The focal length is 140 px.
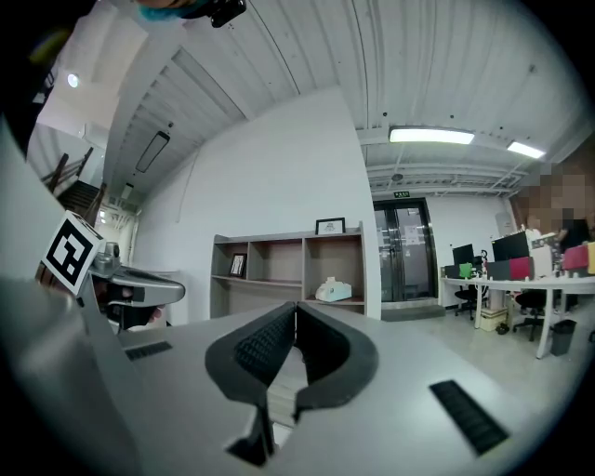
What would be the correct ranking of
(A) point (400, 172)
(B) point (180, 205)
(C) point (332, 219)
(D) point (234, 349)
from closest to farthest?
(D) point (234, 349) < (C) point (332, 219) < (B) point (180, 205) < (A) point (400, 172)

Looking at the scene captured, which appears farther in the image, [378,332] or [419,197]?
[419,197]

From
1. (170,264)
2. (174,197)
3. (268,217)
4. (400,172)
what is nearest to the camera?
(268,217)

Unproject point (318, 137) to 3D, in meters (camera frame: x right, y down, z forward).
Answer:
(0.148, -0.707, 0.887)

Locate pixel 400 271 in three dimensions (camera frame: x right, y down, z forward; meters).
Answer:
(2.227, 0.781, 2.613)

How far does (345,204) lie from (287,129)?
2.822ft

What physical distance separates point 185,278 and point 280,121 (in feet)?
5.728

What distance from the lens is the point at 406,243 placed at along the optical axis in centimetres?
268.4

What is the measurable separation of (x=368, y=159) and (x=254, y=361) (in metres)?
2.607

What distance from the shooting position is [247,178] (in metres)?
1.044

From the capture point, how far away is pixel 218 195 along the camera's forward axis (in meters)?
1.149

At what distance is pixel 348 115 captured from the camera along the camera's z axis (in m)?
0.845

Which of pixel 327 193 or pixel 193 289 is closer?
pixel 327 193

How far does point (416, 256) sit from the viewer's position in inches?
100.26

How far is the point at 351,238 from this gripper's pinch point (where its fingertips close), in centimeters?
55.9

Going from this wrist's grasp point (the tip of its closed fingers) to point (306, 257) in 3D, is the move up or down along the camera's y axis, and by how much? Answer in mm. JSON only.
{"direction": "down", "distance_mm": 46}

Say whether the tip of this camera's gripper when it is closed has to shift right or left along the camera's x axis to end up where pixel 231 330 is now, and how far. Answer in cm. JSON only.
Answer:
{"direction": "left", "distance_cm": 2.7}

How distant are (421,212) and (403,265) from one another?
134.4 cm

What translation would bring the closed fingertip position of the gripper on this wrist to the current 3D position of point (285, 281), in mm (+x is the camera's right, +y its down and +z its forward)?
(-54, 182, 587)

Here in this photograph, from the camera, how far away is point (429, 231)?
2.514 metres

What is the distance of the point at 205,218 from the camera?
45.33 inches

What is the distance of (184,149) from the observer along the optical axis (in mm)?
1747

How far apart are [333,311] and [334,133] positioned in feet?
3.625

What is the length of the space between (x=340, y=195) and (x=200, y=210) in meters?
1.295

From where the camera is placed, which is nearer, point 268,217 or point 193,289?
point 268,217

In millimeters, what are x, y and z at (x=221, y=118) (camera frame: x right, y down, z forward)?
(-1012, -1553, 1410)

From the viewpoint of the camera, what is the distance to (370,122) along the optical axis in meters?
1.408
